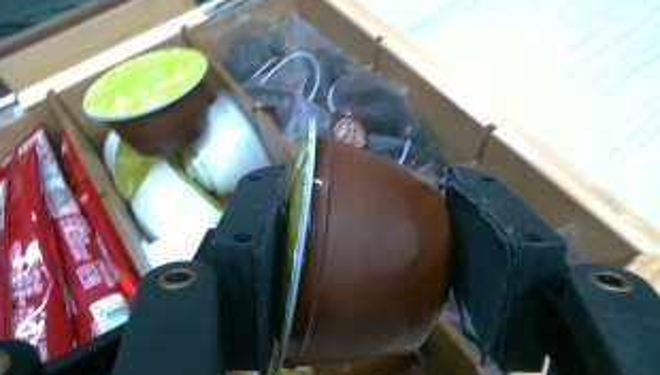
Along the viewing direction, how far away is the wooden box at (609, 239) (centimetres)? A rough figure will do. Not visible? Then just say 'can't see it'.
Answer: 16 cm.
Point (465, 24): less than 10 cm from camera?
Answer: No.
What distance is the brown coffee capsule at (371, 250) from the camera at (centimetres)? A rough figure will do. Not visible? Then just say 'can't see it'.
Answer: 9 cm.
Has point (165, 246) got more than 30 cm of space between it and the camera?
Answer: No.
